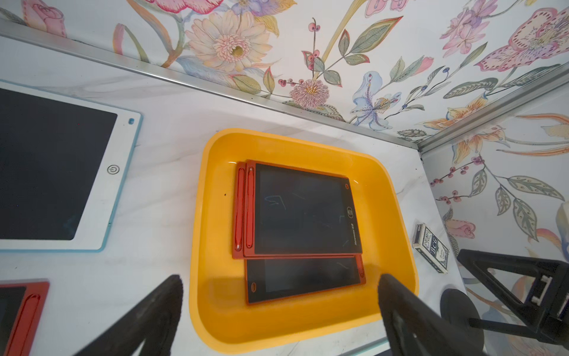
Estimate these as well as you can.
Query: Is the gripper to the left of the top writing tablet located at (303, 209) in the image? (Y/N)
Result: Y
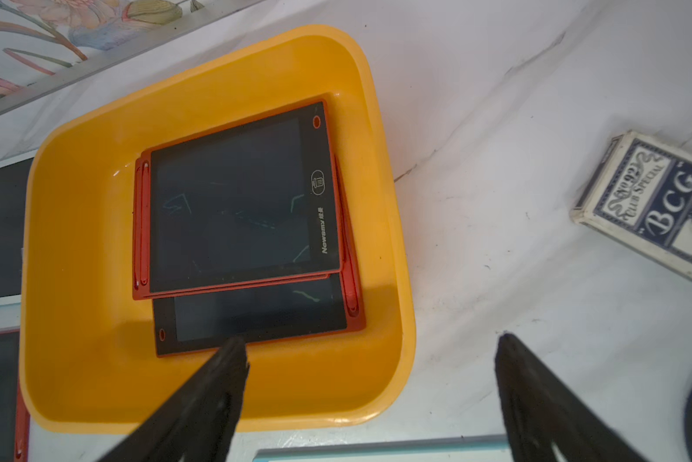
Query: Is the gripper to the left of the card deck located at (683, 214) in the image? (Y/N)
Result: Y
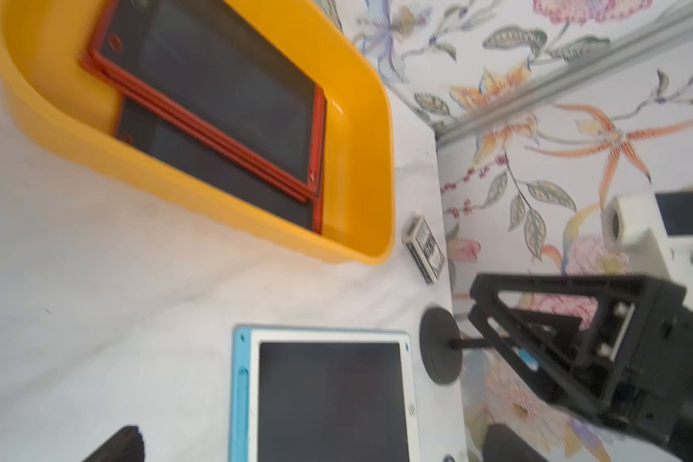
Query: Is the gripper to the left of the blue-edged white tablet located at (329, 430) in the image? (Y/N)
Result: Y
